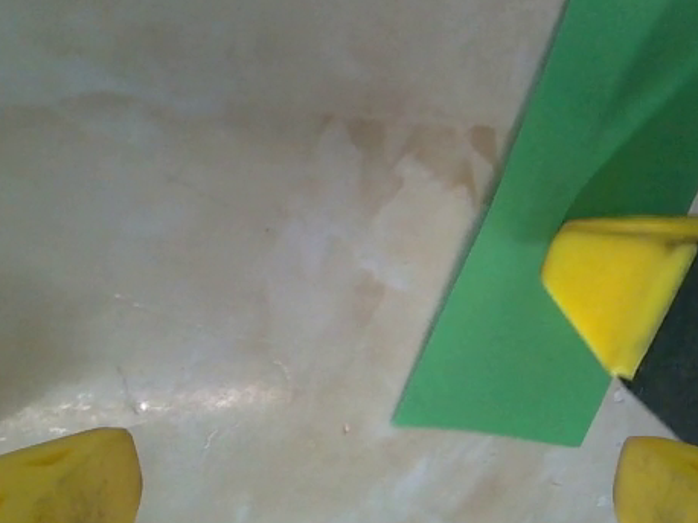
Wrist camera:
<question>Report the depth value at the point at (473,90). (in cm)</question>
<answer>About 14.2 centimeters from the camera.</answer>
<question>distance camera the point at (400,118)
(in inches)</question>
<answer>It's roughly 5.2 inches from the lens.</answer>
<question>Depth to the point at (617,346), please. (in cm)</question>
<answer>The depth is 13.2 centimeters.</answer>
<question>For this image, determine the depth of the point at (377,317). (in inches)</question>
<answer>I'd estimate 5.8 inches.</answer>
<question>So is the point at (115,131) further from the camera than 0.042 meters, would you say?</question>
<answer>Yes.</answer>
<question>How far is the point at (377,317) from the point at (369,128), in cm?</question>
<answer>approx 4.6 centimeters</answer>
